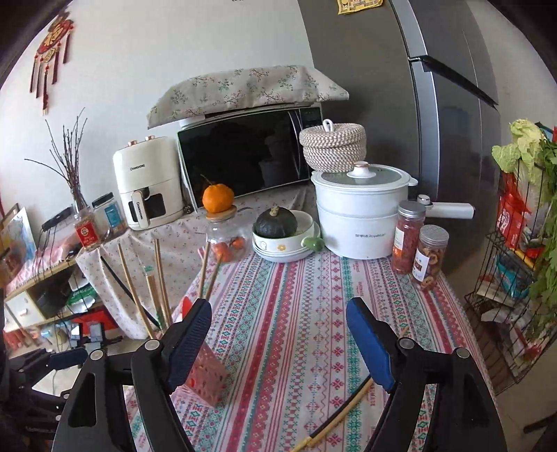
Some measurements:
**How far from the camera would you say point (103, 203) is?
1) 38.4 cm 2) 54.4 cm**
2)

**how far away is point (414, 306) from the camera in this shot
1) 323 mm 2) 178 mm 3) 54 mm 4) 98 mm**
1)

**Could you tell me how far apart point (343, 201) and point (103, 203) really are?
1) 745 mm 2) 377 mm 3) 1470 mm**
1)

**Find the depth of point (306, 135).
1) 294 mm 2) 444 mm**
2)

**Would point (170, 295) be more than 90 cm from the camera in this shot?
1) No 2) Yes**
1)

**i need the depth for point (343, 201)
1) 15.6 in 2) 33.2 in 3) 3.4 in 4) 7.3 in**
1)

